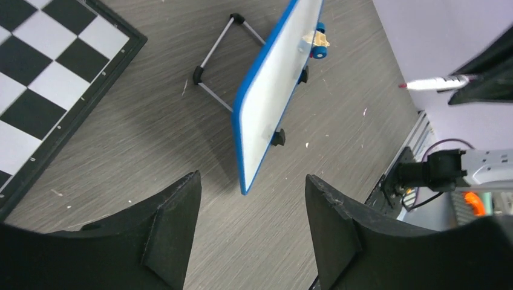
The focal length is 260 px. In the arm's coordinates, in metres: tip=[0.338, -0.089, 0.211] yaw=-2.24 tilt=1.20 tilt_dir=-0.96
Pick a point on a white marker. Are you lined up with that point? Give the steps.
White marker: at (451, 83)
Where the gripper would land if lowered vertically: (153, 193)
Error right in the image ≈ 0.169 m
Error up in the image ≈ 0.088 m
Image right, in the arm's axes = (cos(yaw), sin(yaw)) = (cos(-2.24), sin(-2.24)) = (-0.620, -0.784)
Image up, in the arm's axes = (-sin(yaw), cos(yaw)) = (0.784, -0.620)
Move = error right * image right + error up * image up = 0.169 * (-0.620, -0.784) + 0.088 * (0.784, -0.620) = (-0.036, -0.187) m
Target = tip + move = (0.338, -0.089) + (-0.036, -0.187) = (0.302, -0.276) m
Distance to move = sqrt((-0.036)^2 + (-0.187)^2) = 0.190 m
Lined up (within 0.02 m)? 0.190 >= 0.02, so no
